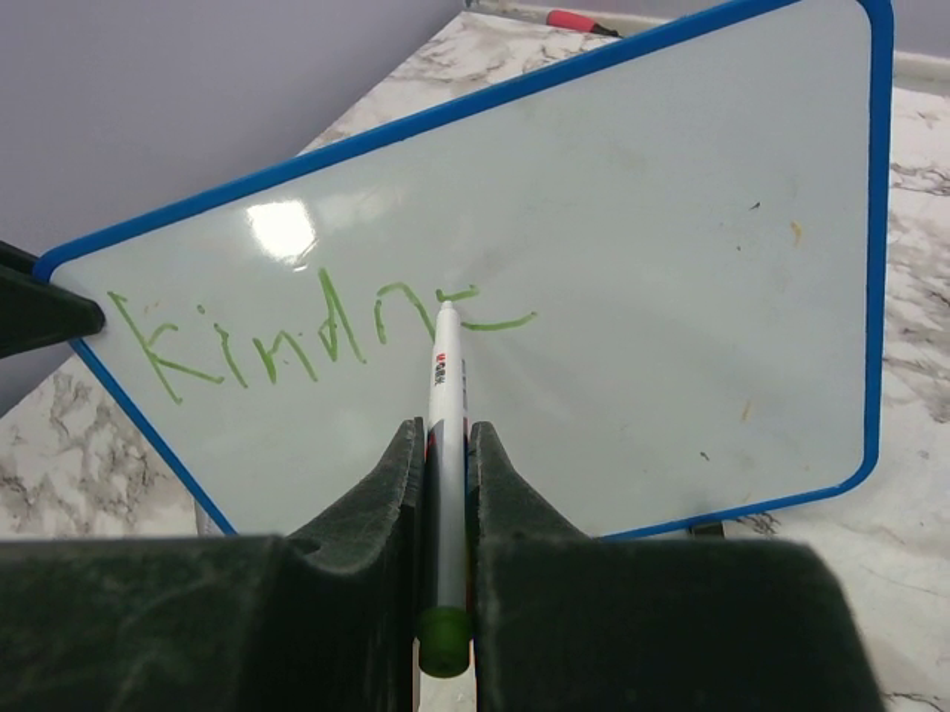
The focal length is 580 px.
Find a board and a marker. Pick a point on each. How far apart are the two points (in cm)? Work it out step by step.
Board: at (647, 218), depth ≈ 19.8 cm
Marker: at (443, 619), depth ≈ 8.6 cm
Gap in the image plane ≈ 10.7 cm
Depth gap = 19.8 − 8.6 = 11.2 cm
Total distance = √(gap in the image plane² + depth gap²) = √(10.7² + 11.2²) = 15.5 cm
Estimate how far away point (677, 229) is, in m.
0.199
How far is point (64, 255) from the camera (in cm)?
20.6
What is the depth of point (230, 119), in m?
0.578
